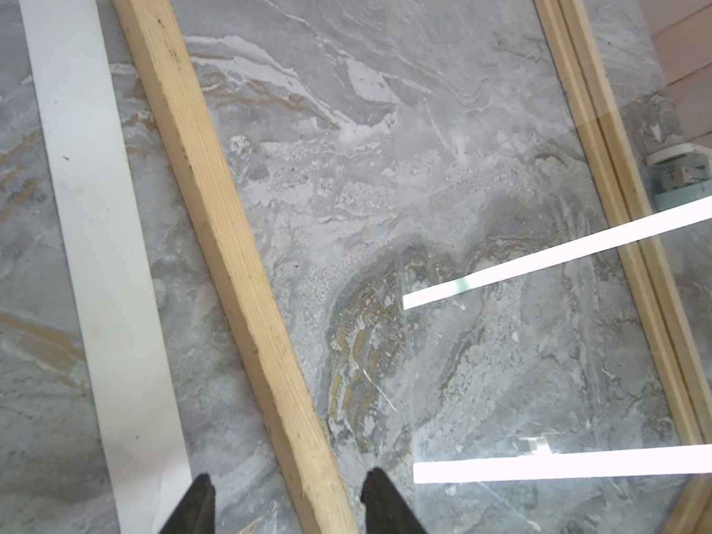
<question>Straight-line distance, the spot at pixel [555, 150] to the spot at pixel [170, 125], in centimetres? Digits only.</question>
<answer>28</answer>
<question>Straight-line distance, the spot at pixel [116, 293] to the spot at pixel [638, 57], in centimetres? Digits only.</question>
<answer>52</answer>
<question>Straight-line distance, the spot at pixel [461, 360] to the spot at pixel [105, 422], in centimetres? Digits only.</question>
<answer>17</answer>
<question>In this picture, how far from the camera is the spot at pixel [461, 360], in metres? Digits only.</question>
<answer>0.21</answer>
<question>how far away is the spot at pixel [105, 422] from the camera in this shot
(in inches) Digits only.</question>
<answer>4</answer>
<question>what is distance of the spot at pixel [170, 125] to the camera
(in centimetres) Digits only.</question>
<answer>12</answer>
